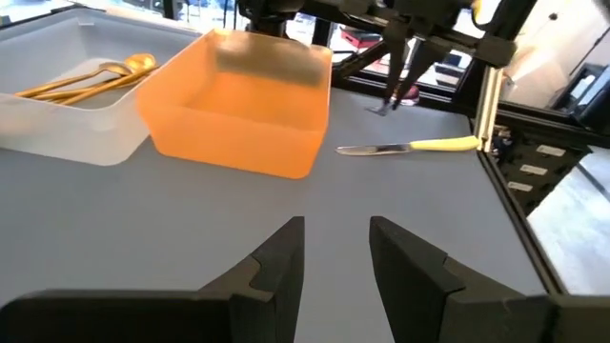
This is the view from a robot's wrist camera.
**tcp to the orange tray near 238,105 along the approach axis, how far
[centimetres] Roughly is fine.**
34 cm

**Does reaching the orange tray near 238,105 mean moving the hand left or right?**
left

